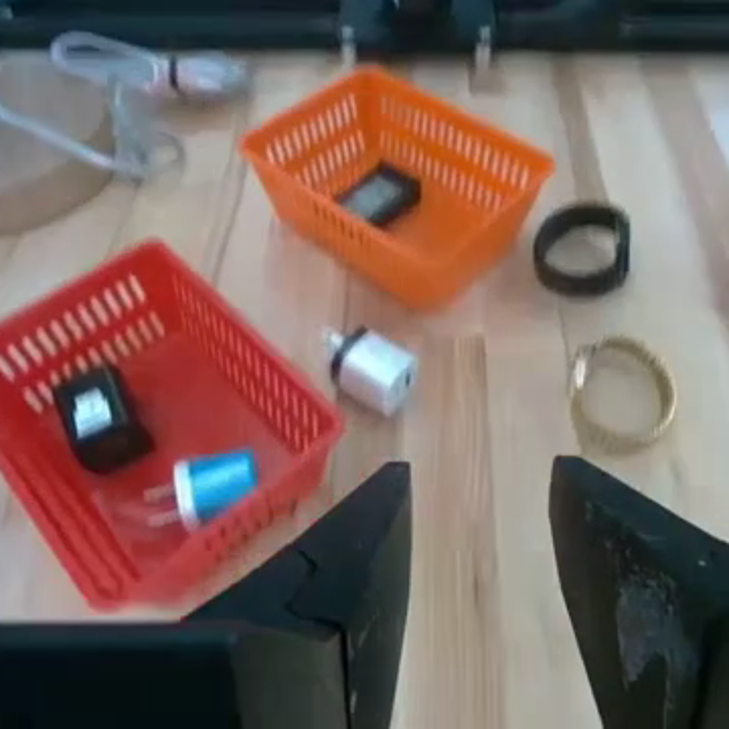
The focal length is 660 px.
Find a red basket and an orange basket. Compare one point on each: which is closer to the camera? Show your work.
Red basket: at (142, 316), depth ≈ 34.2 cm
Orange basket: at (371, 122), depth ≈ 43.5 cm
Depths: 34.2 < 43.5
Answer: red basket
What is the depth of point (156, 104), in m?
0.487
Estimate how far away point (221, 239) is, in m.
0.408
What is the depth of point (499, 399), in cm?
34.2
